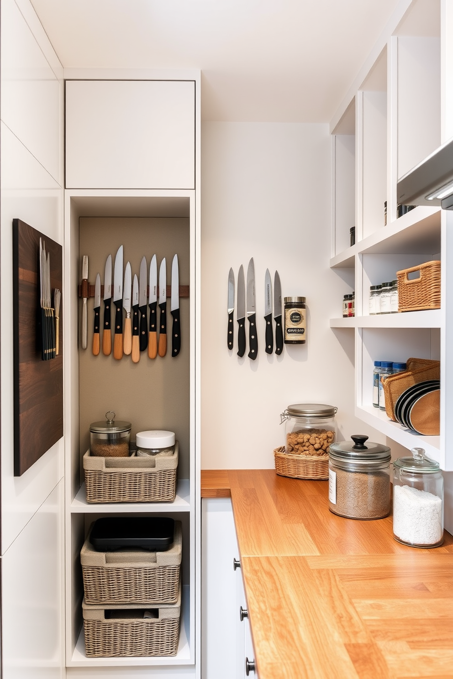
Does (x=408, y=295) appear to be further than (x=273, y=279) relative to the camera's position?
No

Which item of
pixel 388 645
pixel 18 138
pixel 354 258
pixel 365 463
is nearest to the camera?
pixel 388 645

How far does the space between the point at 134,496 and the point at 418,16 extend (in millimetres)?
1842

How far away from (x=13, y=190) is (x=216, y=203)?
3.95 feet

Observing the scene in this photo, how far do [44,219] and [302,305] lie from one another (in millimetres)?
1167

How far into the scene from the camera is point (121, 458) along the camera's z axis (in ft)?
6.64

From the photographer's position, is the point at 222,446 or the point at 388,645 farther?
the point at 222,446

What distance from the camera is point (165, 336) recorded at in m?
2.34

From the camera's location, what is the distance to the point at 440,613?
121 cm

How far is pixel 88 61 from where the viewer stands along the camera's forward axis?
1.90m

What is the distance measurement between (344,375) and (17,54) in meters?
1.80

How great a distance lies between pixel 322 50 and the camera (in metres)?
1.83

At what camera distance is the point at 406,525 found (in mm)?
1583

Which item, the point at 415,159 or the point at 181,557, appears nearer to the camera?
the point at 415,159

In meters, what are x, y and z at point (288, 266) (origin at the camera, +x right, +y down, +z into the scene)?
(0.29, -0.34, 2.45)

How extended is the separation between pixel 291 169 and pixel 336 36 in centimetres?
74

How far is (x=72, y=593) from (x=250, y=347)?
4.02 feet

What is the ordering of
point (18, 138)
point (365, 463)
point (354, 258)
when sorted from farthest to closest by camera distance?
point (354, 258) > point (365, 463) > point (18, 138)

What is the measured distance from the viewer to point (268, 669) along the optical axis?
101cm

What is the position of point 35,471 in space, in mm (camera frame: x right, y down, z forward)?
(-573, 395, 1576)

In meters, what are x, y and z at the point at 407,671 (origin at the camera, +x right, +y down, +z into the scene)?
(0.34, 0.63, 1.00)

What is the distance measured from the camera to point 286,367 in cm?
244

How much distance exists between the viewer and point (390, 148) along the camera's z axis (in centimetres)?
162
